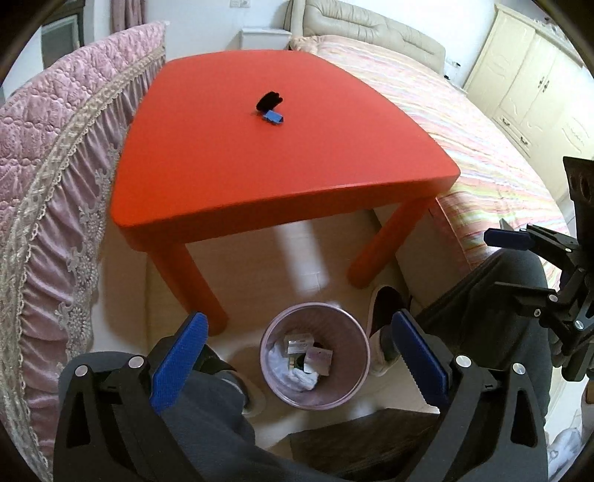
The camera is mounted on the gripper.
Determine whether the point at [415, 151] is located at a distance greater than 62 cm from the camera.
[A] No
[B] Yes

A

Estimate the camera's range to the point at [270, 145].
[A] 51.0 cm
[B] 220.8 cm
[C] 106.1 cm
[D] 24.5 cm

D

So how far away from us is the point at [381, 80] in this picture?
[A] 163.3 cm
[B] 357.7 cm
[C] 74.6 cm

C

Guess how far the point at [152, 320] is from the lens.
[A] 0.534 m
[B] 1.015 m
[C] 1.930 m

A

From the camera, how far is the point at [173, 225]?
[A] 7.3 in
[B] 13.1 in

A

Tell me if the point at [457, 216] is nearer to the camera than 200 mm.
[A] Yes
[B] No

B

